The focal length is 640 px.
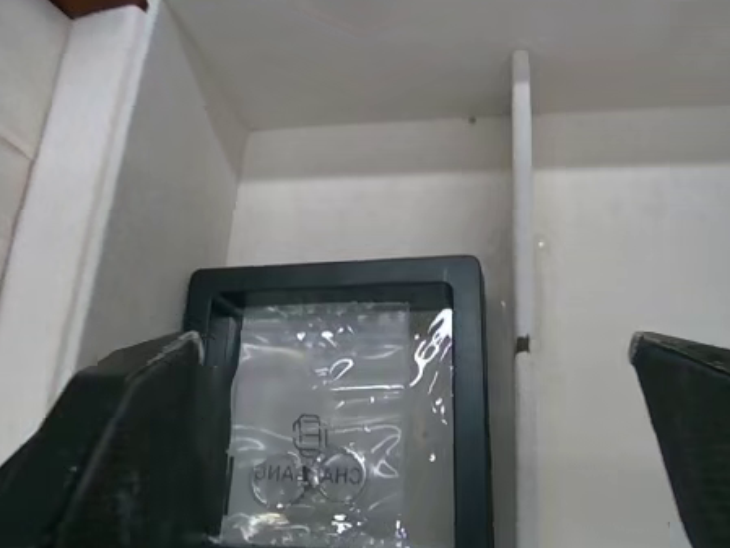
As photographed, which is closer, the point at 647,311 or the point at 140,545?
the point at 140,545

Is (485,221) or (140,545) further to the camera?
(485,221)

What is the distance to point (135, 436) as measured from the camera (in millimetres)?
71

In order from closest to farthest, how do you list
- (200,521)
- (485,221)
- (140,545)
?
(140,545) < (200,521) < (485,221)

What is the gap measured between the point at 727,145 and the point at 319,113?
0.102 m

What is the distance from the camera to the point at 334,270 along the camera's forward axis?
0.482ft

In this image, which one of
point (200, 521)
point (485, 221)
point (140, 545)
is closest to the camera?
point (140, 545)

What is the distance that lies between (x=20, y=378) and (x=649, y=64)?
0.146m

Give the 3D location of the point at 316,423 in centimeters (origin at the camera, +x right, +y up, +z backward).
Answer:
(-1.1, -3.3, -14.1)

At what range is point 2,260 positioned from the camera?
0.123 m

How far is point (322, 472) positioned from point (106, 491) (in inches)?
3.03

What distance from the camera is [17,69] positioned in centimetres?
13.1

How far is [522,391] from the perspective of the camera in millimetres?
120

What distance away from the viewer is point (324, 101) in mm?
167

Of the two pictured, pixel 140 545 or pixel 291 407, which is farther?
pixel 291 407

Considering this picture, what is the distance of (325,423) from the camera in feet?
0.460

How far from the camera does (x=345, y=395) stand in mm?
141

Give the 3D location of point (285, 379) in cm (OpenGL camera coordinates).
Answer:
(-1.8, -2.4, -14.6)

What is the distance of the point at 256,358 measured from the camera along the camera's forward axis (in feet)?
0.491

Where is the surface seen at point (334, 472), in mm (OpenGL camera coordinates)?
(-7, -42, -136)

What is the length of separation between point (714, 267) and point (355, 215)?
3.38 inches

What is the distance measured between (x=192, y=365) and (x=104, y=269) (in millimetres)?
36
